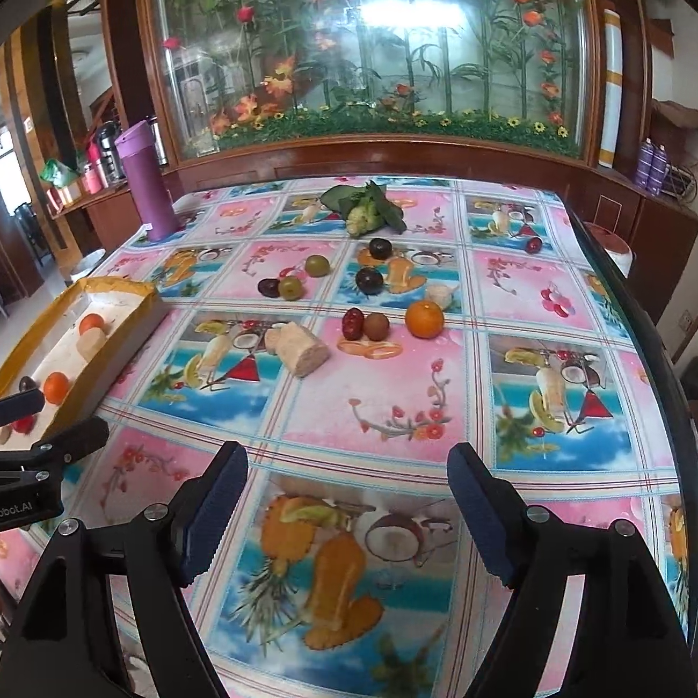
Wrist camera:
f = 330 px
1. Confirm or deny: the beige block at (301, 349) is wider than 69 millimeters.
No.
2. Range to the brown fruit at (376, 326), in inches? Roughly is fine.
It's roughly 10 inches from the lens.
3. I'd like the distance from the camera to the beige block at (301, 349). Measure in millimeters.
Approximately 236 millimeters.
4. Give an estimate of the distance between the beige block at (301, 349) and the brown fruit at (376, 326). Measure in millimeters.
65 millimeters
